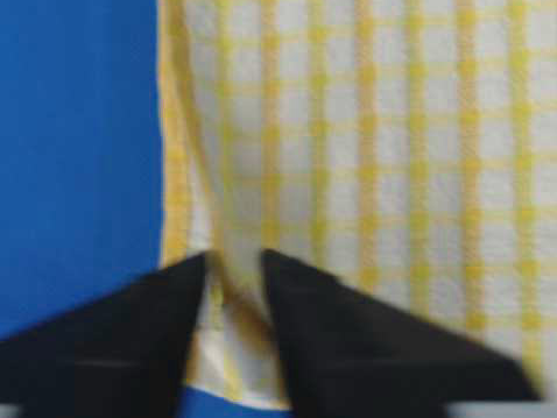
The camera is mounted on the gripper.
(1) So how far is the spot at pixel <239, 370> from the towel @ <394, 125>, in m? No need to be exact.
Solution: 0.07 meters
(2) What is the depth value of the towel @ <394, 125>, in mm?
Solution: 185 millimeters
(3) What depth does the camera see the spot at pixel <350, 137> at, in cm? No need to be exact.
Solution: 19 centimeters
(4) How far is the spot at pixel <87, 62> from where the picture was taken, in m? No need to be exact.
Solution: 0.22 meters
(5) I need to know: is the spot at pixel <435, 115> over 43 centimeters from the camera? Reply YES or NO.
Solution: NO
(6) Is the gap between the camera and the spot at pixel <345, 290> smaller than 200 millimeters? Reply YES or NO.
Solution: YES
